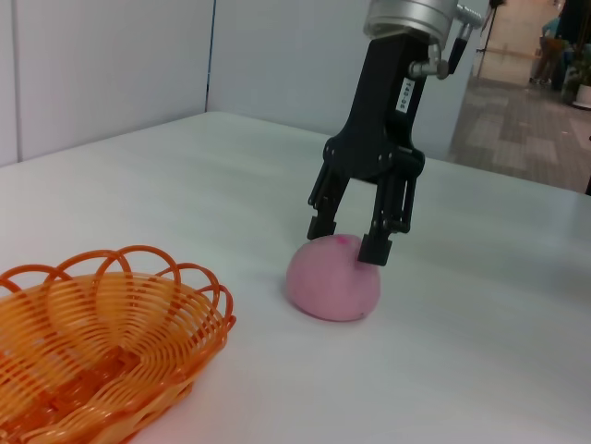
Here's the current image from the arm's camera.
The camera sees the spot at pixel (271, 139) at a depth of 0.760 m.
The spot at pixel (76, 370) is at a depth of 0.280 m.
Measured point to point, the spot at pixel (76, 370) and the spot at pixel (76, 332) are 0.023 m apart.
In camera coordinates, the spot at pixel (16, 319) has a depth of 0.275 m.
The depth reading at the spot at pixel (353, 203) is 0.567 m.
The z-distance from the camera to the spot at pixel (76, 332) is 0.296 m.
